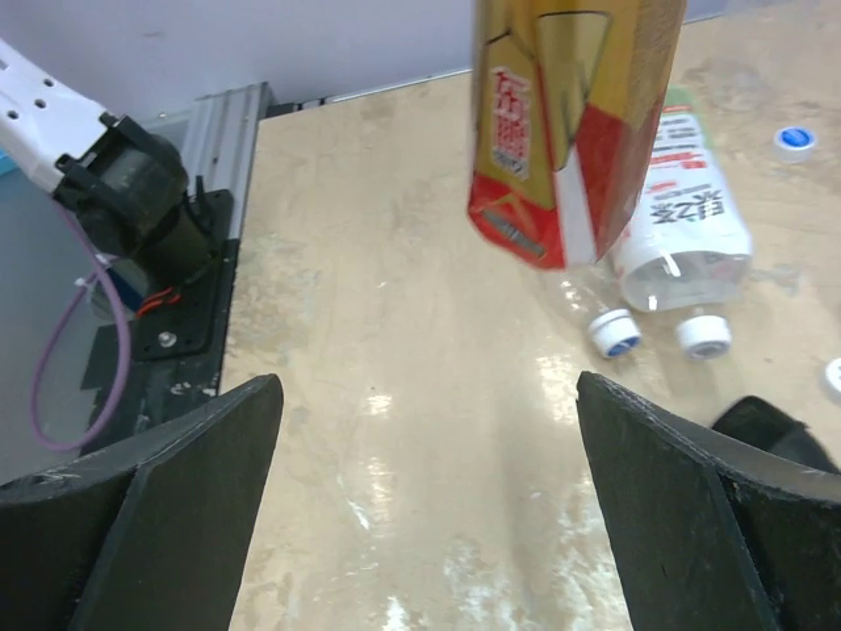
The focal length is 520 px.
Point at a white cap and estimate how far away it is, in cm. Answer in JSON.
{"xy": [614, 331], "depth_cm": 35.2}
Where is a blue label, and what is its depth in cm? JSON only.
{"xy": [795, 137], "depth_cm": 43.9}
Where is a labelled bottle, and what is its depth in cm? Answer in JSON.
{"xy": [582, 295], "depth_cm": 41.0}
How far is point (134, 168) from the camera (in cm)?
37.5
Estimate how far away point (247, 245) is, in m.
0.511
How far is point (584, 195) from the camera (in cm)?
18.4
